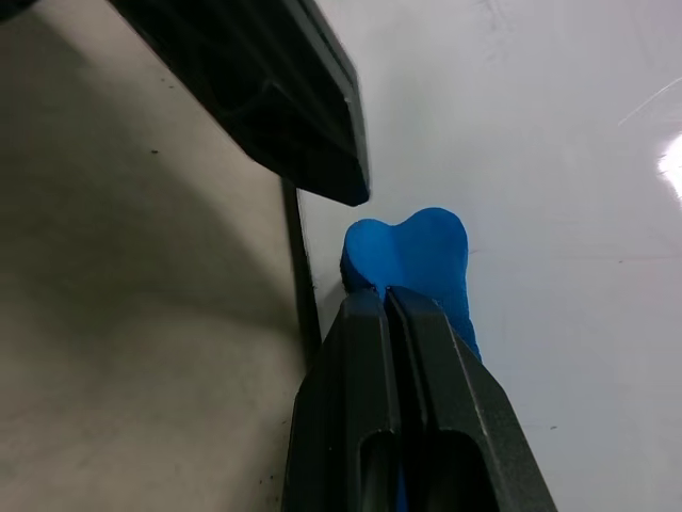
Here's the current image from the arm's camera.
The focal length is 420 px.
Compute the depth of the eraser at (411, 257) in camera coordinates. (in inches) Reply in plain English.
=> The camera sees the eraser at (411, 257) at a depth of 4.4 inches.
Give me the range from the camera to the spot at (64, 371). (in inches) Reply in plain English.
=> The camera is separated from the spot at (64, 371) by 2.9 inches.
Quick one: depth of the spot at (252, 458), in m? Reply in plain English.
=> The distance from the camera to the spot at (252, 458) is 0.089 meters.
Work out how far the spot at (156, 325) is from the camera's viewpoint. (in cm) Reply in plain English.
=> Along the camera's viewing axis, the spot at (156, 325) is 8.8 centimeters out.
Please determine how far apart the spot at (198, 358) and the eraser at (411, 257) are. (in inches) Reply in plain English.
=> Going straight from the spot at (198, 358) to the eraser at (411, 257) covers 2.3 inches.
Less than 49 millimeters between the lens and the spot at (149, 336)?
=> No.
